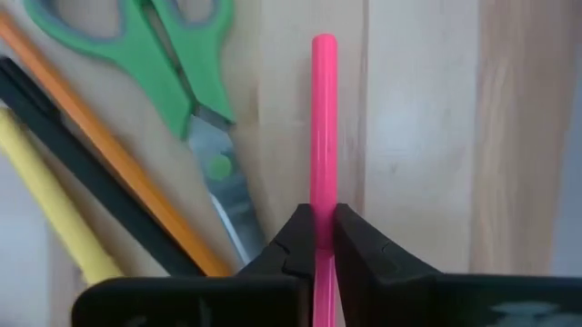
pixel (556, 137) camera range: 116 mm
lens-to-scissors located at (208, 76) distance: 113 mm
pixel (218, 238) distance from lens: 121 mm
pixel (232, 284) observed depth: 35 mm
